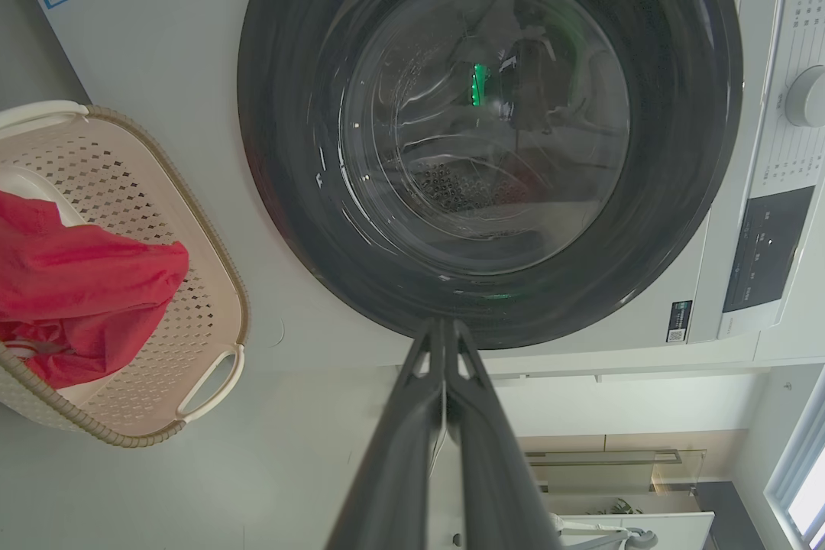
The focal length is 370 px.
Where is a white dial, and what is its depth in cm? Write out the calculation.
Position in the image: (819, 95)
Opposite edges: (812, 127), (823, 65)
Apparent size = √((823 − 812)² + (127 − 65)²) = 63 px
True size ≈ 5.2 cm
Depth = focal length × true size ÷ apparent size = 370 × 5.2 ÷ 63 = 30.5 cm
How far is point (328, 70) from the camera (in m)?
0.346
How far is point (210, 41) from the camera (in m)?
0.340
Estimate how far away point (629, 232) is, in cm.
36.0
